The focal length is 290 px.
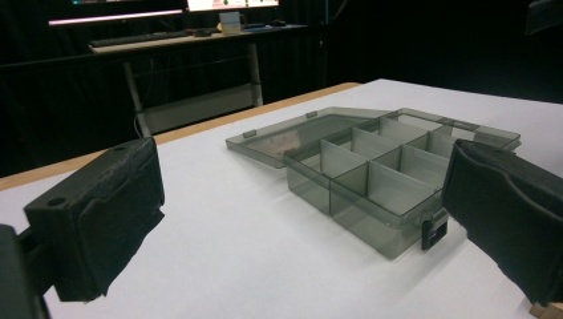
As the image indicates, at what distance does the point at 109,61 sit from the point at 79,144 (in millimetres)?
799

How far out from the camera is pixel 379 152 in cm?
29.9

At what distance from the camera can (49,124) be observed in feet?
4.86

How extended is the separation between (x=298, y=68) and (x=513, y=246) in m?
1.95

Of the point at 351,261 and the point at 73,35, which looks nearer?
the point at 351,261

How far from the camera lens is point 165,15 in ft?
4.88

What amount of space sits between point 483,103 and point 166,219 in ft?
1.79

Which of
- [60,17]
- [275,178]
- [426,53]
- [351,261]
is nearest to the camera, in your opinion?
[351,261]

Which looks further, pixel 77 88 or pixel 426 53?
pixel 77 88

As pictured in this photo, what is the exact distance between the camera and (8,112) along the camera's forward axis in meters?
1.06

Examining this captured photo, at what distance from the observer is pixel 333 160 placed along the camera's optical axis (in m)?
0.29

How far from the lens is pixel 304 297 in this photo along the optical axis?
18.4 cm

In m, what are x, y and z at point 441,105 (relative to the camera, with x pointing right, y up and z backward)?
(0.282, 0.096, -0.507)

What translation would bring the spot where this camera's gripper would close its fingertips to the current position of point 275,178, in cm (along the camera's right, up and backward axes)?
(-1.7, -1.9, -20.7)

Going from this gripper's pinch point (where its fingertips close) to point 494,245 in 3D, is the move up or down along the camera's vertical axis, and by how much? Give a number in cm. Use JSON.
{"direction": "down", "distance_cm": 1.7}

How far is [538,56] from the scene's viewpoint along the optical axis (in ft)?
2.46

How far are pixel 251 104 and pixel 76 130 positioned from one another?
983 millimetres

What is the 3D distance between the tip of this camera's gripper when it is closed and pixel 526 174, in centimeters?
6.7

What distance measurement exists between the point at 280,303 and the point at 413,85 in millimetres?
606

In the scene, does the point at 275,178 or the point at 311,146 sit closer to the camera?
the point at 311,146

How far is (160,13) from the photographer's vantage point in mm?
1463

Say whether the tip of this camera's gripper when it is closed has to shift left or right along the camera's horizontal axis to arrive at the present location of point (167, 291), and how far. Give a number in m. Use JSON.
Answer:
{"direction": "left", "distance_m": 0.087}

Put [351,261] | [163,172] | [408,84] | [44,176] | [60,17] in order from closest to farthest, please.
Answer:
[351,261]
[163,172]
[44,176]
[408,84]
[60,17]

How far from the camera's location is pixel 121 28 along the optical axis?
1457 mm

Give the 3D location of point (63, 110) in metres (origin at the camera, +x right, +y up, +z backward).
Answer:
(-1.145, 0.255, -1.497)

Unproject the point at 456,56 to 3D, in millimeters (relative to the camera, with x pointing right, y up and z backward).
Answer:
(579, 343, -950)

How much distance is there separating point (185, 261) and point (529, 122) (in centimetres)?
48.9
